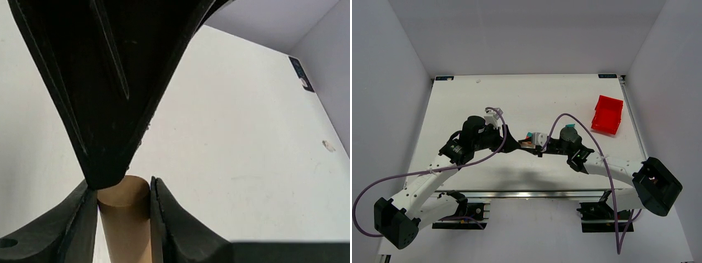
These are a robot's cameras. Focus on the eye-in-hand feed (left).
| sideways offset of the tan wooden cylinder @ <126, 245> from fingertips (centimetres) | right by 0.1 |
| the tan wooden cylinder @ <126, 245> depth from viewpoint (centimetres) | 14.4 |
